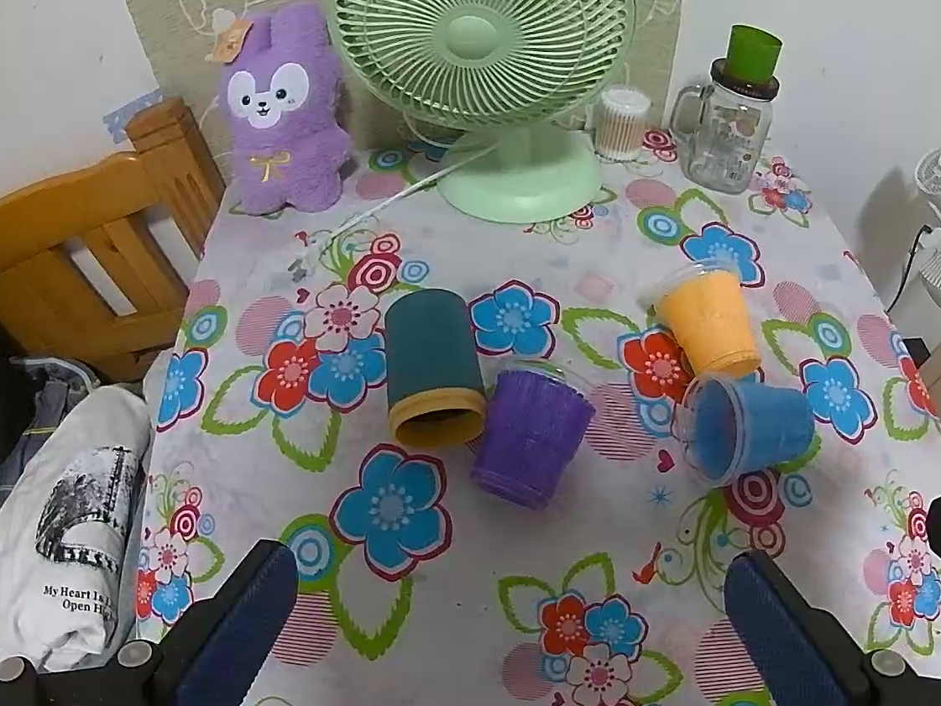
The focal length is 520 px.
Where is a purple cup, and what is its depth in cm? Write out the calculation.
Position in the image: (532, 438)
Endpoints: (499, 497), (554, 376)
Size in pixels = √((554 − 499)² + (497 − 376)²) = 133 px
True size ≈ 8.2 cm
Depth = focal length × true size ÷ size in pixels = 520 × 8.2 ÷ 133 = 32.1 cm
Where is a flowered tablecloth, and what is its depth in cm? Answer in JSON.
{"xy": [503, 652], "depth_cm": 30.1}
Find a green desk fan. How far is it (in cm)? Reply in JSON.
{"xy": [485, 48], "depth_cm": 28.9}
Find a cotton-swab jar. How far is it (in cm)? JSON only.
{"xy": [620, 123], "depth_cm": 50.1}
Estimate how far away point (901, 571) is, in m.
0.308
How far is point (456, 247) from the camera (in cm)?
47.4
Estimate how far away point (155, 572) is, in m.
0.320
